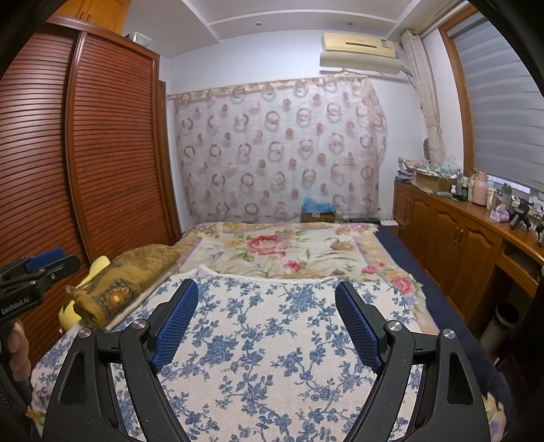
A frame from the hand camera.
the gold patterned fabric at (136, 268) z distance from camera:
16.7 in
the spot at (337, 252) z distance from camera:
43.9 in
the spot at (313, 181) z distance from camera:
81.3 in
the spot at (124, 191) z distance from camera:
36.9 in
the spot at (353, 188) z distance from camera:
78.5 in
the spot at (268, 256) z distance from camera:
44.6 in
